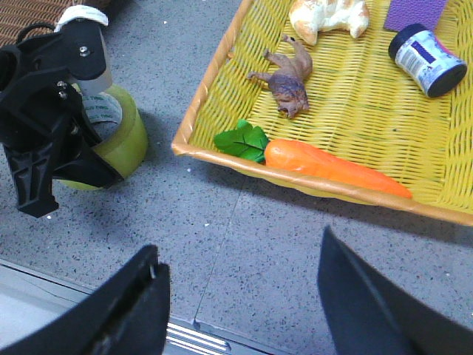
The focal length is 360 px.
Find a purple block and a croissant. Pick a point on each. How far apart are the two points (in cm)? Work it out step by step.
Purple block: pixel (404, 12), depth ≈ 45.0 cm
Croissant: pixel (311, 16), depth ≈ 44.7 cm
Difference in the image plane ≈ 11.5 cm
Depth difference = 45.0 - 44.7 = 0.3 cm
Distance = √(difference in the image plane² + depth difference²) = √(11.5² + 0.3²) = 11.5 cm
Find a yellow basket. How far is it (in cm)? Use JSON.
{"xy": [370, 116], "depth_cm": 40.6}
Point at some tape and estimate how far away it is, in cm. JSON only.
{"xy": [112, 107], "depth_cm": 39.7}
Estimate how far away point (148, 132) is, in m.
0.422
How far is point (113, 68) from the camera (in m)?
0.482
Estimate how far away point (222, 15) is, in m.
0.532
